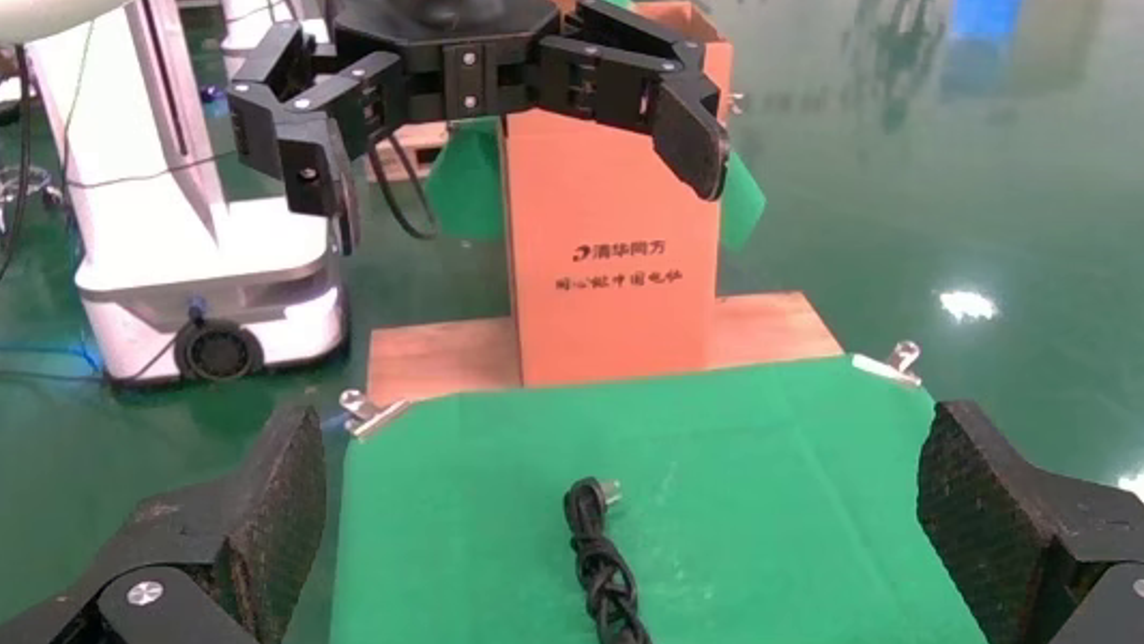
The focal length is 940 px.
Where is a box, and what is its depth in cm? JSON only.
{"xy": [610, 226], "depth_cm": 168.5}
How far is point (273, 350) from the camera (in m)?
2.130
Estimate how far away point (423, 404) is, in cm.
98.2
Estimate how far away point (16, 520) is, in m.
1.753
